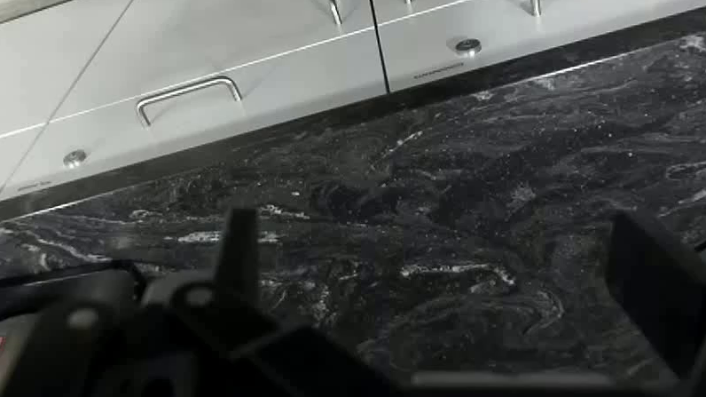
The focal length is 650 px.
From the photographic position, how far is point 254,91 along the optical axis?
639 mm

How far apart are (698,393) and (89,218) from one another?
56.2 centimetres

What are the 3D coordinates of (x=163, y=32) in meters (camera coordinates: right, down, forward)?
(-0.267, -0.233, 0.888)

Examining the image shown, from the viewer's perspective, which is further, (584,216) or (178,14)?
(178,14)

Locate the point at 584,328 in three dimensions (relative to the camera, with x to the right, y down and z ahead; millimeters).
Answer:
(233, 131, 689)

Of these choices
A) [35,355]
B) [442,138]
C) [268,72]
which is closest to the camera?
[35,355]

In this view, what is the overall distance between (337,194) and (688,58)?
29.7 centimetres

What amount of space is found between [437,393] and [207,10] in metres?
0.90

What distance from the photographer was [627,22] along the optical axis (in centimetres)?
54.7

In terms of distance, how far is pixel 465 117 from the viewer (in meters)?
0.54

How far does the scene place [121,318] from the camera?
11.2cm

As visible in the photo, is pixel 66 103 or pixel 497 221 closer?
pixel 497 221

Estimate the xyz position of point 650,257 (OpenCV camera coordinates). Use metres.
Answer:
(0.064, 0.012, 0.146)

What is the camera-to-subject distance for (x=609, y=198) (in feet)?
1.93

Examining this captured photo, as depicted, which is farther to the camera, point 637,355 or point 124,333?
point 637,355

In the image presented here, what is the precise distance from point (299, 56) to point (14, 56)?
1.876 feet

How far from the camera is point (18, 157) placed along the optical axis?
25.98 inches

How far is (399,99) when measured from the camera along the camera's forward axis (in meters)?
0.55

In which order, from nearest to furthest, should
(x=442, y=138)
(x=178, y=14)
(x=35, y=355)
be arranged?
1. (x=35, y=355)
2. (x=442, y=138)
3. (x=178, y=14)

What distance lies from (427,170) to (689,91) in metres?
0.21

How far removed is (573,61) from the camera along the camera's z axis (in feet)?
1.71

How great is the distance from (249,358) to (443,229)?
52.0 centimetres

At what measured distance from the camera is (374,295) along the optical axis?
25.59 inches
